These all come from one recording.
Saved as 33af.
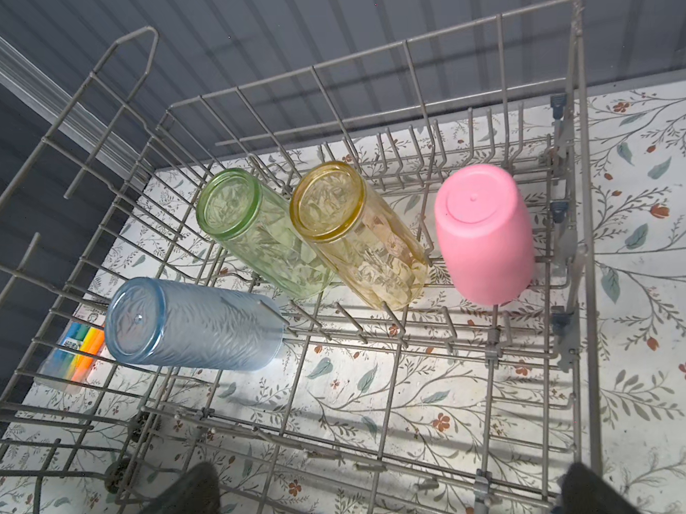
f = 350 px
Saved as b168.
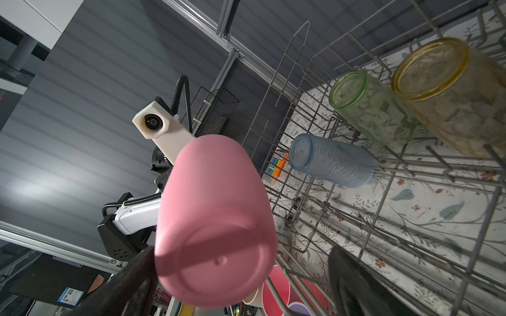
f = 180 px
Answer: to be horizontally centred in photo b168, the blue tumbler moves left.
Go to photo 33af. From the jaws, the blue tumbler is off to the left as seen in the photo.
